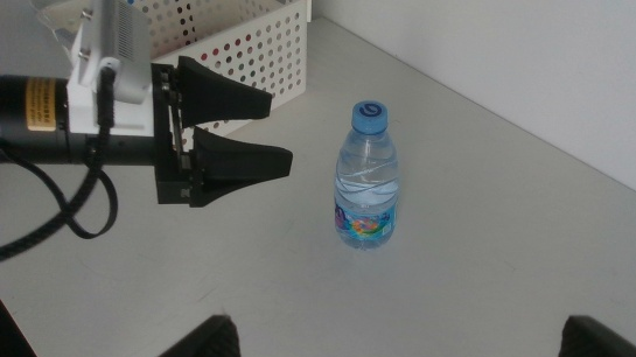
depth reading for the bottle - 470 millimetres
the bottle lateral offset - Left 11 millimetres
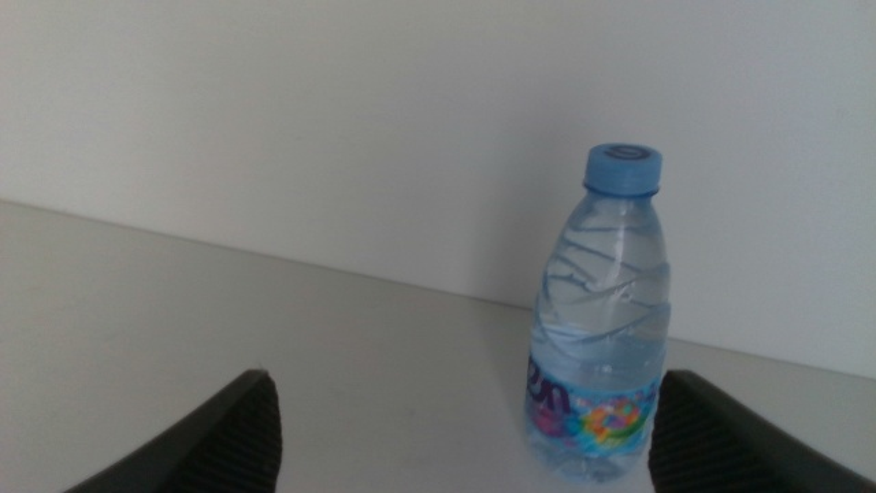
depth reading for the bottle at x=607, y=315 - 285 millimetres
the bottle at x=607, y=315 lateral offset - Right 72 millimetres
